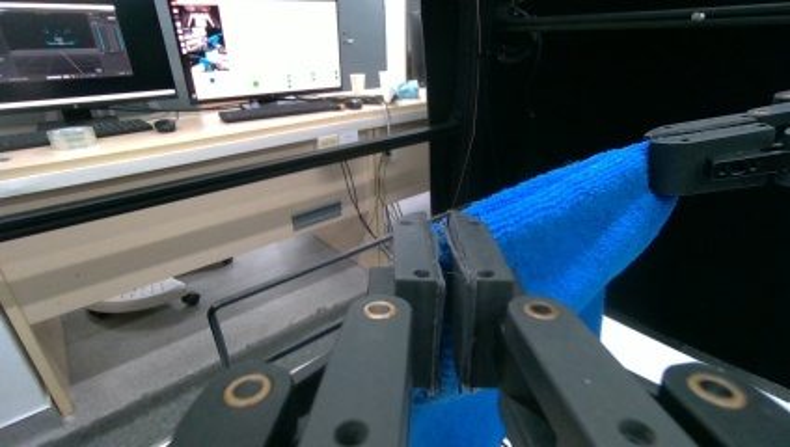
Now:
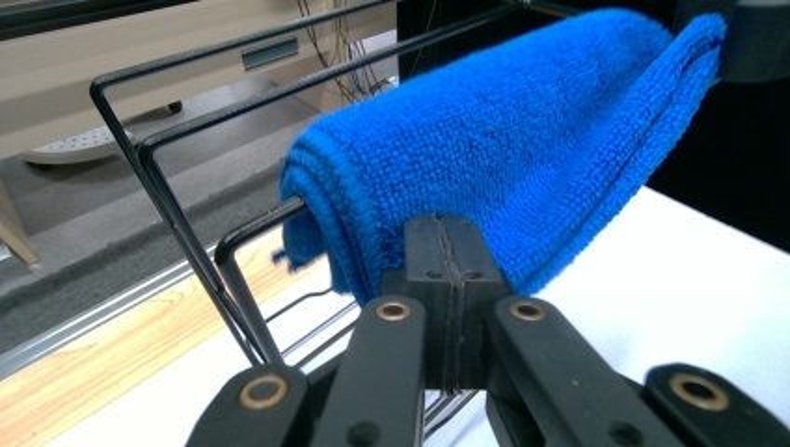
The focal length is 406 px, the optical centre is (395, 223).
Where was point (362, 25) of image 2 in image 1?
[398, 189]
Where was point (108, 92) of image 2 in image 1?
[174, 250]
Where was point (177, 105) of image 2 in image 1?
[229, 259]
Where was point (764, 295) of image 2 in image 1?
out of view
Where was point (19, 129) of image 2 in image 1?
[94, 284]
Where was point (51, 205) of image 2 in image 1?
[99, 353]
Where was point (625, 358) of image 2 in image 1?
out of view
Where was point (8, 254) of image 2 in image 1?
[48, 404]
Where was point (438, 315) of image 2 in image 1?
on the gripper
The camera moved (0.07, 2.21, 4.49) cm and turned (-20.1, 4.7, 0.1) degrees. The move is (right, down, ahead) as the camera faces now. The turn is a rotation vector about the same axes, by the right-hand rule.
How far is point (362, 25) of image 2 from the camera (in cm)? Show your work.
In image 1: (398, 189)
Lens distortion: small
Corrected for the turn = (398, 189) rotated by (20.1, -4.7, -0.1) degrees = (363, 34)
Shift in y = 34 - 25 = 9 px, too small to triangulate
Estimated depth ≈ 154.8 cm
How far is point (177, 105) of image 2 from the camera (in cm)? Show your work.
In image 1: (229, 259)
Lens distortion: small
Corrected for the turn = (229, 259) rotated by (20.1, -4.7, -0.1) degrees = (182, 113)
Shift in y = 113 - 105 = 8 px, too small to triangulate
Estimated depth ≈ 177.8 cm
